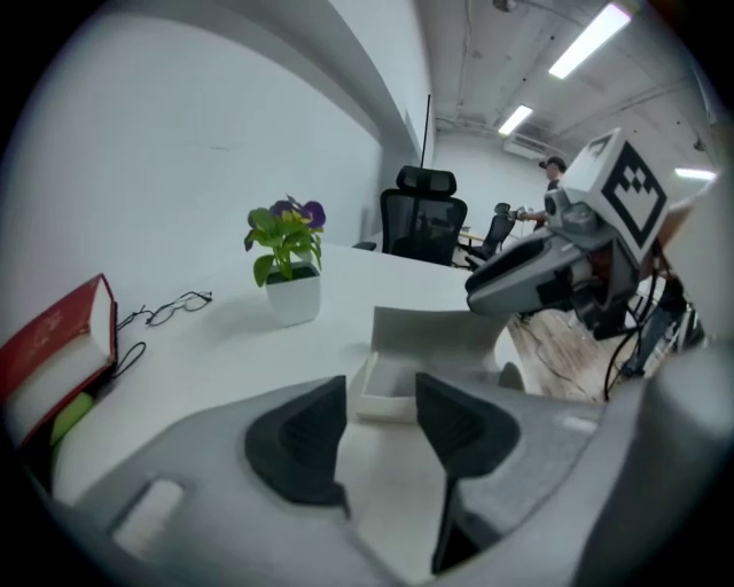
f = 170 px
The shallow tray at (x=390, y=388) has a depth from the camera of 157 millimetres.
The spot at pixel (x=271, y=232) has a depth from the camera of 166 millimetres.
The spot at pixel (x=342, y=366) has a depth from the camera of 175 millimetres.
The spot at pixel (x=489, y=330) has a depth from the camera of 174 millimetres.
The spot at pixel (x=494, y=170) has a depth from the camera of 2682 millimetres.
The spot at pixel (x=315, y=186) has a depth from the camera of 550 millimetres.
Taking depth into account, the spot at pixel (x=489, y=330) and the shallow tray at (x=390, y=388) are 128 millimetres apart.
